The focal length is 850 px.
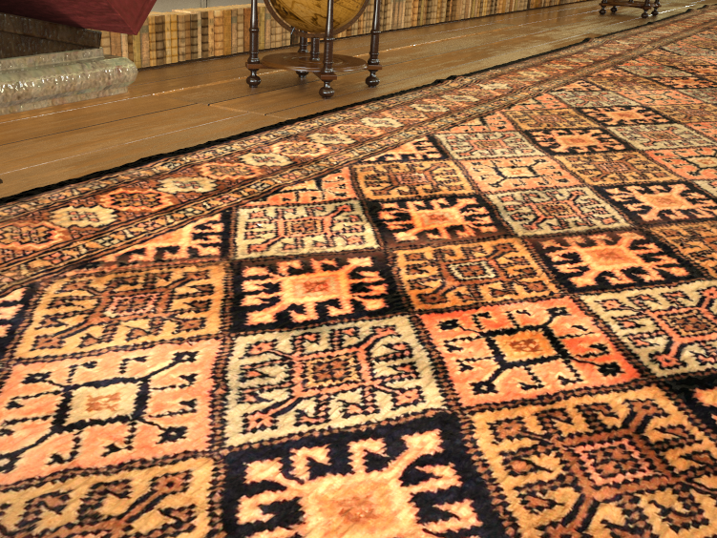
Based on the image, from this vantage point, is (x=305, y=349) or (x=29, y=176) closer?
(x=305, y=349)

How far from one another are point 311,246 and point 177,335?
1.03 m

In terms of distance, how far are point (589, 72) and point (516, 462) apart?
7.58 metres

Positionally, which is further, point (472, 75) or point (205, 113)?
point (472, 75)

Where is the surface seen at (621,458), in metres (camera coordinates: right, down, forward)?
(0.73, 0.53, 2.39)

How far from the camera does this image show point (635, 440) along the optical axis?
249cm

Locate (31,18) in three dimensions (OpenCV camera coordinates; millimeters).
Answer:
(-392, -301, 1003)

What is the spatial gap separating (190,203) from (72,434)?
6.99ft

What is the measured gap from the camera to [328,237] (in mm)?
3940

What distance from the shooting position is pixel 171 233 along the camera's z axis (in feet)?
12.7

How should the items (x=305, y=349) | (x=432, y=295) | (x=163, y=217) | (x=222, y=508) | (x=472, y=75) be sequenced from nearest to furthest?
(x=222, y=508)
(x=305, y=349)
(x=432, y=295)
(x=163, y=217)
(x=472, y=75)

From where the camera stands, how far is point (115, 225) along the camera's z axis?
154 inches

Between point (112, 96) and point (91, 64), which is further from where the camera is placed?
point (112, 96)

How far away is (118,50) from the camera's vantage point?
306 inches

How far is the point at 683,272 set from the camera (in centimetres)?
377

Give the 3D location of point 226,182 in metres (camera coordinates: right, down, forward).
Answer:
(-0.73, -0.48, 4.67)

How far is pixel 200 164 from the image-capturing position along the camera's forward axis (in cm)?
496

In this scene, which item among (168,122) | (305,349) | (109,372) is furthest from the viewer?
(168,122)

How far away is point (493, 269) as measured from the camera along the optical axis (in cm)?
367

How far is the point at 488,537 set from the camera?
2.03 metres

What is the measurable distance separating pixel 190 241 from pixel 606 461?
2.12 meters

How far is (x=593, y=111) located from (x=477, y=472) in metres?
5.49

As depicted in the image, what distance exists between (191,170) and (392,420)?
9.11ft
